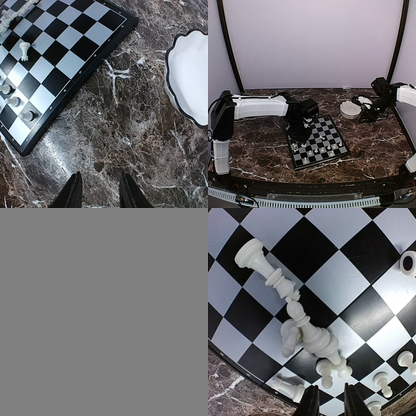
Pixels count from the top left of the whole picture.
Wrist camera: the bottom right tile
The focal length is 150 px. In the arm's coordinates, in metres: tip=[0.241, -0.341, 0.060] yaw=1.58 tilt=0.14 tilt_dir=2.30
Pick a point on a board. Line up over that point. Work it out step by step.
Board: at (366, 251)
Going straight down, the gripper lands at: (330, 385)
Gap right in the image ≈ 0.028 m
Gap up in the image ≈ 0.090 m
Image right, in the arm's axes = (cos(yaw), sin(yaw)) = (cos(1.58), sin(1.58)) = (-0.009, 1.000)
Image up, in the arm's axes = (-sin(yaw), cos(yaw)) = (-1.000, -0.009)
Move = gap right × image right + gap up × image up = 0.028 × (-0.009, 1.000) + 0.090 × (-1.000, -0.009) = (-0.090, 0.027) m
Goal = tip + move = (0.241, -0.341) + (-0.090, 0.027) = (0.151, -0.314) m
Distance to move = √((-0.090)² + 0.027²) = 0.094 m
Lined up before the move (within 0.02 m)? 0.094 ≥ 0.02, so no
